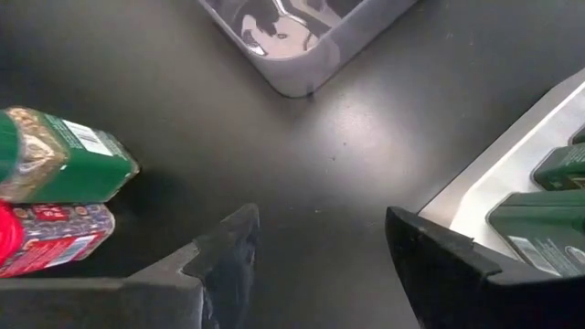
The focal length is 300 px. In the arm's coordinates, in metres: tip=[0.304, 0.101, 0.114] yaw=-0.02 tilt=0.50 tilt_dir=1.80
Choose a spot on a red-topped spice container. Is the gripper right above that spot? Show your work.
Red-topped spice container: at (51, 233)
Going straight down, the gripper lands at: (330, 210)
Error right in the picture ≈ -0.168 m
Error up in the picture ≈ -0.014 m
Picture right, in the arm's axes = (cos(yaw), sin(yaw)) = (cos(-0.02), sin(-0.02)) = (1.000, -0.020)
Picture up, in the arm's axes = (-sin(yaw), cos(yaw)) = (0.020, 1.000)
Move = error right × picture right + error up × picture up = -0.168 × (1.000, -0.020) + (-0.014) × (0.020, 1.000) = (-0.168, -0.011) m
Target = tip + move = (0.304, 0.101) + (-0.168, -0.011) = (0.136, 0.090) m
Length of the move = √((-0.168)² + (-0.011)²) = 0.168 m
Lined up (within 0.02 m)? 0.168 ≥ 0.02, so no
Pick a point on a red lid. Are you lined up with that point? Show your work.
Red lid: at (11, 228)
Going straight down, the gripper lands at: (330, 210)
Error right in the picture ≈ -0.171 m
Error up in the picture ≈ -0.009 m
Picture right, in the arm's axes = (cos(yaw), sin(yaw)) = (cos(-0.02), sin(-0.02)) = (1.000, -0.020)
Picture up, in the arm's axes = (-sin(yaw), cos(yaw)) = (0.020, 1.000)
Move = error right × picture right + error up × picture up = -0.171 × (1.000, -0.020) + (-0.009) × (0.020, 1.000) = (-0.171, -0.006) m
Target = tip + move = (0.304, 0.101) + (-0.171, -0.006) = (0.133, 0.095) m
Length of the move = √((-0.171)² + (-0.006)²) = 0.171 m
Lined up (within 0.02 m)? 0.171 ≥ 0.02, so no
